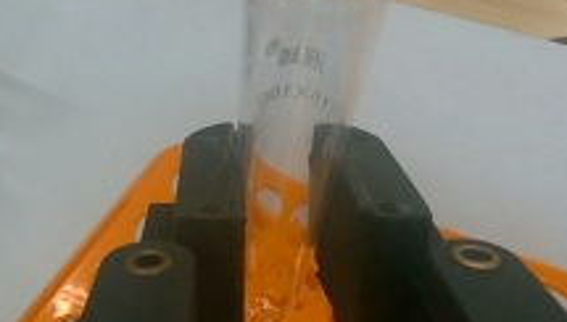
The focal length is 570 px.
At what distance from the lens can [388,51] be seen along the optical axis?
31.7cm

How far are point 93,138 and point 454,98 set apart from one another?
17.9 cm

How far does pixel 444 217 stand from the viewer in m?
0.242

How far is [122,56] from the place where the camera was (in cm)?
31.9

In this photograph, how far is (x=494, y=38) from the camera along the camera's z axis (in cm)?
32.3

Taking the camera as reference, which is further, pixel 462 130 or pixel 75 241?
pixel 462 130

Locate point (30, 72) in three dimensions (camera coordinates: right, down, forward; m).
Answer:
(-0.142, -0.049, 0.311)

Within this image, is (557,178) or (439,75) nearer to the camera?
(557,178)

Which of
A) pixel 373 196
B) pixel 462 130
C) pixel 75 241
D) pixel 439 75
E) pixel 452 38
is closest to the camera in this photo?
pixel 373 196

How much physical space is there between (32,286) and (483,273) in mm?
197

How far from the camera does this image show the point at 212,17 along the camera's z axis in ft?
1.126

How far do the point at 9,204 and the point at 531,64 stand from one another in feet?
0.876

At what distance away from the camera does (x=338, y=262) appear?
8.6 cm

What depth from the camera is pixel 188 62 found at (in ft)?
1.034

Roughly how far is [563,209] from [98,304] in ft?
0.739

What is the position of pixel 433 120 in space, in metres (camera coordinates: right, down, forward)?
(0.071, -0.019, 0.281)

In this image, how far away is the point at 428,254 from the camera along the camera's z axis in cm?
7.9
